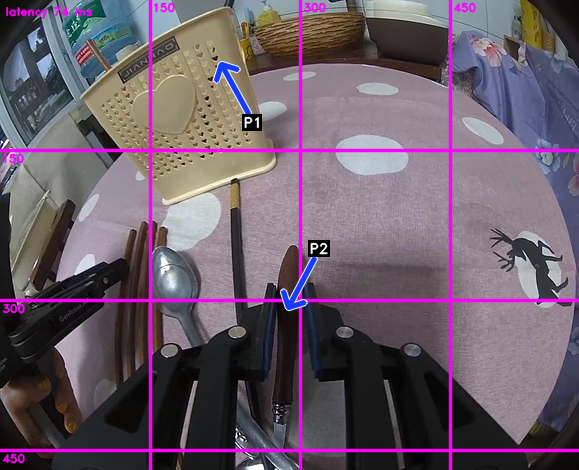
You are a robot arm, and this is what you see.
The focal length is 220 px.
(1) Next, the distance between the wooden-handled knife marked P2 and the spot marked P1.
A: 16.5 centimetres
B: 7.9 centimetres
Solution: A
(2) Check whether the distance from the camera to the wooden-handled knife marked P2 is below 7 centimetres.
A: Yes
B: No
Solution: B
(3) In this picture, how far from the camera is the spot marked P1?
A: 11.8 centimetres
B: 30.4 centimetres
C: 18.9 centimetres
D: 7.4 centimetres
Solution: A
